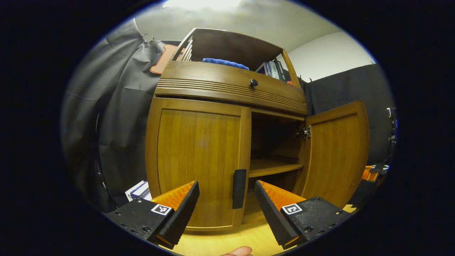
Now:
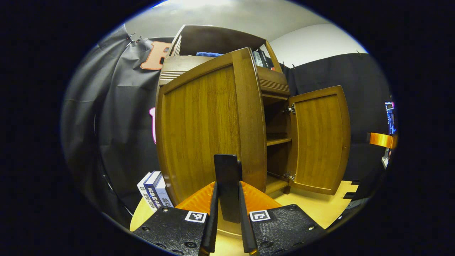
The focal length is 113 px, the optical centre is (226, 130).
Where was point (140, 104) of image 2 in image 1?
[145, 109]
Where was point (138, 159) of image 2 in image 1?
[135, 164]
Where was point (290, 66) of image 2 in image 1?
[308, 80]
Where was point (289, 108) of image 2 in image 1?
[305, 131]
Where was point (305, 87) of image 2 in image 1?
[321, 104]
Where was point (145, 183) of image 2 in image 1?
[132, 193]
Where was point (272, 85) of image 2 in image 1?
[288, 102]
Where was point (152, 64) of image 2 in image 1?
[160, 68]
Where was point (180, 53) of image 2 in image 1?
[191, 58]
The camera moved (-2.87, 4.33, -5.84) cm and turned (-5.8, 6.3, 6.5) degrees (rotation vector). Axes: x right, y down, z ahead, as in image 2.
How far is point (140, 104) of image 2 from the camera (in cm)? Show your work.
In image 1: (145, 109)
Lens distortion: too large to triangulate
Depth ≈ 49.4 cm
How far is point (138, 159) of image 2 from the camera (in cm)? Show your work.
In image 1: (135, 164)
Lens distortion: too large to triangulate
Depth ≈ 47.6 cm
